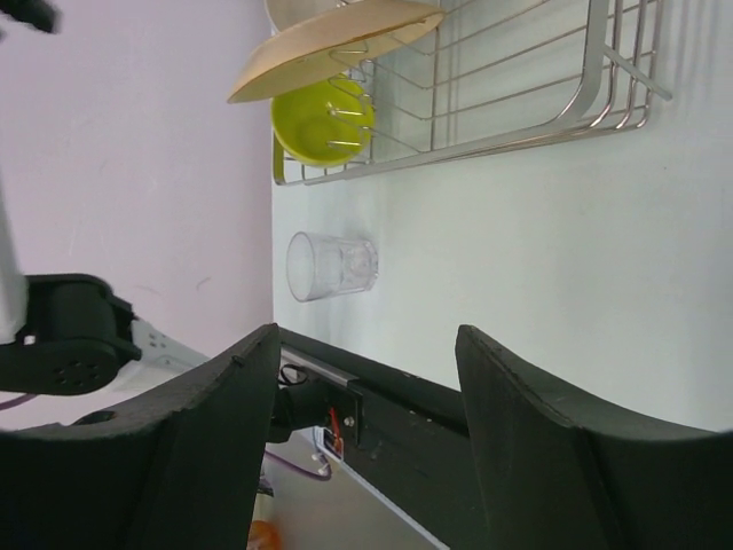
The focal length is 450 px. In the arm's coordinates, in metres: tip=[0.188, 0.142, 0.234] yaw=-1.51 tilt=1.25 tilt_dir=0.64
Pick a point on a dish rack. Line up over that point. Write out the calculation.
Dish rack: at (596, 92)
Spot straight below the gripper: (685, 308)
Error right in the image ≈ 0.010 m, after correcting for the viewing angle (in raw pixels, the point is left of the landing spot)
Error up in the image ≈ 0.103 m
Image right, in the arm's axes = (cos(yaw), sin(yaw)) = (cos(-1.51), sin(-1.51)) = (0.061, -0.998)
Image up, in the arm's axes = (-sin(yaw), cos(yaw)) = (0.998, 0.061)
Move = error right * image right + error up * image up = 0.010 * (0.061, -0.998) + 0.103 * (0.998, 0.061) = (0.103, -0.004) m
Target = tip + move = (0.188, 0.142) + (0.103, -0.004) = (0.291, 0.138) m
Length of the move = sqrt(0.103^2 + (-0.004)^2) = 0.103 m
Lined up to begin with (within 0.02 m)? 0.103 >= 0.02, so no
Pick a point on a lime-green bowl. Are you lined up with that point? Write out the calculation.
Lime-green bowl: at (321, 120)
Spot straight below the gripper: (685, 308)
Error right in the image ≈ -0.327 m
Error up in the image ≈ 0.202 m
Image right, in the arm's axes = (cos(yaw), sin(yaw)) = (cos(-1.51), sin(-1.51)) = (0.061, -0.998)
Image up, in the arm's axes = (-sin(yaw), cos(yaw)) = (0.998, 0.061)
Move = error right * image right + error up * image up = -0.327 * (0.061, -0.998) + 0.202 * (0.998, 0.061) = (0.182, 0.339) m
Target = tip + move = (0.188, 0.142) + (0.182, 0.339) = (0.370, 0.481) m
Length of the move = sqrt(0.182^2 + 0.339^2) = 0.385 m
Lined up (within 0.02 m)? 0.385 >= 0.02, so no
